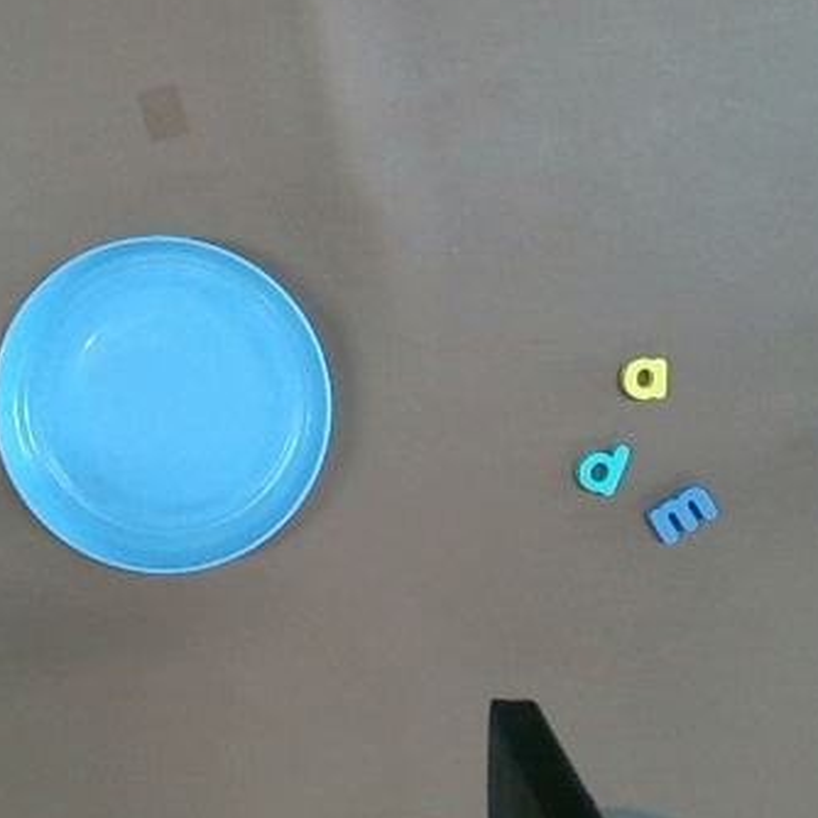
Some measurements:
* **side offset from the gripper to the blue plate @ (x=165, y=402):** 5.5cm to the left
* **end effector advance needed to reach the blue plate:** 40.9cm
